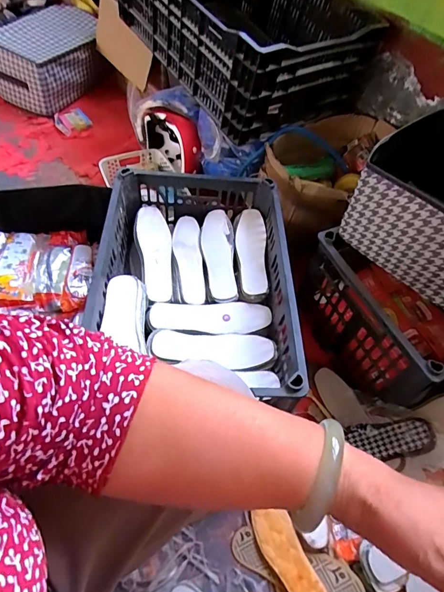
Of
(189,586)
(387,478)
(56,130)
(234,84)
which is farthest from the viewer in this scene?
(56,130)

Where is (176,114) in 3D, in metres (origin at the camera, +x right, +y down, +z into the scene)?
(-0.130, -0.518, 1.070)

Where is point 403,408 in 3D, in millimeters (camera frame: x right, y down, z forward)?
(346, 213, 735)

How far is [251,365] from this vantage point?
710 mm

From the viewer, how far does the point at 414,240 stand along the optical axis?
0.627 m

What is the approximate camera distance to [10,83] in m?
1.331

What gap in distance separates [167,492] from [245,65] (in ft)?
2.437

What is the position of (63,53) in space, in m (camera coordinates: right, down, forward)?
(-0.536, -0.820, 1.260)

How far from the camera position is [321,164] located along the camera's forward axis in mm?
1007

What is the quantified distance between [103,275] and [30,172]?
0.723 m

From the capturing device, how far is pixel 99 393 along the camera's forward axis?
10.76 inches

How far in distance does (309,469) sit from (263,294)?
0.532 meters

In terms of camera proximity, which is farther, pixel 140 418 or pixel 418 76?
pixel 418 76

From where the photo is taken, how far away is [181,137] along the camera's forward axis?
108.2 centimetres

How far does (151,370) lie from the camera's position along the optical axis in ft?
0.957

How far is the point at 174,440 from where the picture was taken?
10.55 inches

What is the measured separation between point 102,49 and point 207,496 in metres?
1.430

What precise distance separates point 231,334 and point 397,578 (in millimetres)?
491

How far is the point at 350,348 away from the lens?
0.836 m

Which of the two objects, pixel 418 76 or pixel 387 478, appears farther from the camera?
pixel 418 76

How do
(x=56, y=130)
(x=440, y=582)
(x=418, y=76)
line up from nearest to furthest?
(x=440, y=582), (x=418, y=76), (x=56, y=130)

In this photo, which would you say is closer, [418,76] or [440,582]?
[440,582]

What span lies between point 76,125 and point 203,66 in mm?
675
